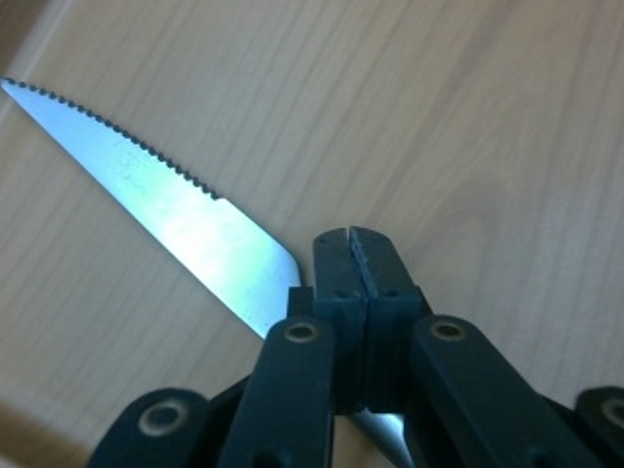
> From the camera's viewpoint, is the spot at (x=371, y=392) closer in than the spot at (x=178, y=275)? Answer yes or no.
Yes.
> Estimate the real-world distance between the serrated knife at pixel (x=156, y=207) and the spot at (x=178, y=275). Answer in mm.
Around 20 millimetres.
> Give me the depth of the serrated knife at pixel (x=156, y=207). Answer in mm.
Around 107 millimetres.
